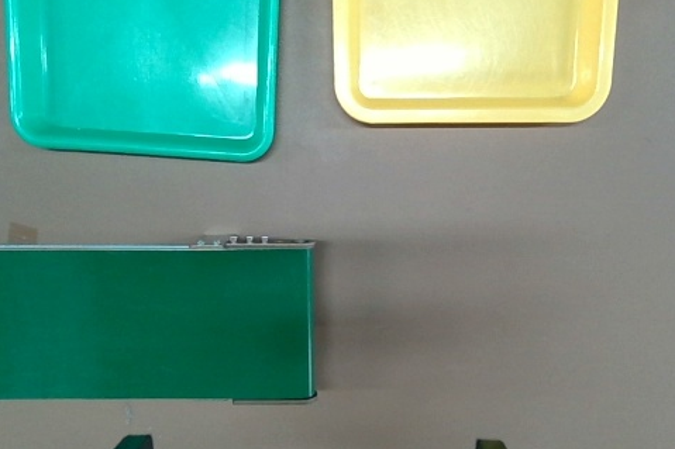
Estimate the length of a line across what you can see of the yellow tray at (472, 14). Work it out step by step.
Actual span ≈ 26.7 cm
Opposite edges: (333, 19), (616, 19)
Span in the image = 616 - 333 = 283 px
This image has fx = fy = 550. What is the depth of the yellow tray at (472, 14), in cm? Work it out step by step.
Depth = focal length * actual span / span in the image = 550 * 26.7 / 283 = 51.9 cm
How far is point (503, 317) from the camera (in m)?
0.589
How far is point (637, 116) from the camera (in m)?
0.550
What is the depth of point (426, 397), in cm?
60.6
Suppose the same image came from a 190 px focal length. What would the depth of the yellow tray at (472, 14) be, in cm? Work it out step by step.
Depth = focal length * actual span / span in the image = 190 * 26.7 / 283 = 17.9 cm
